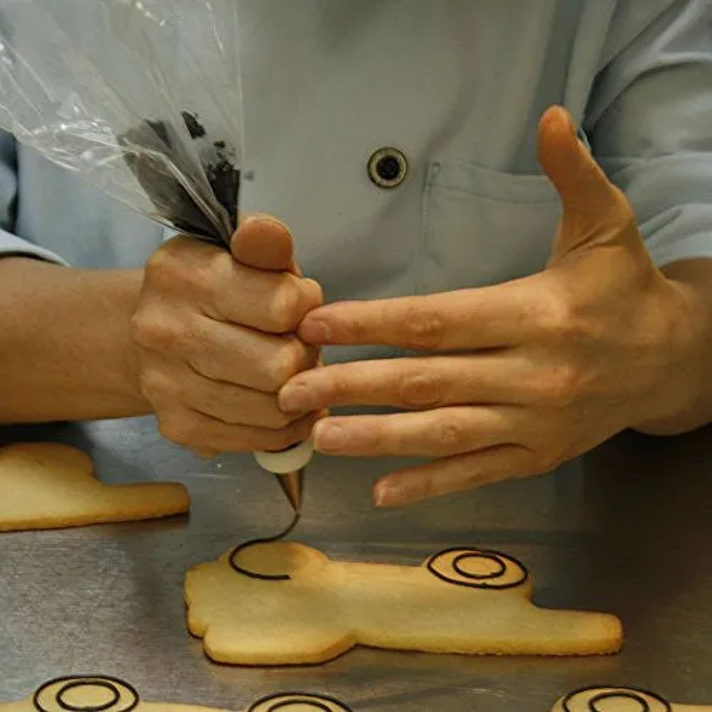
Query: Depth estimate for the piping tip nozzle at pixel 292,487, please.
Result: 863 mm
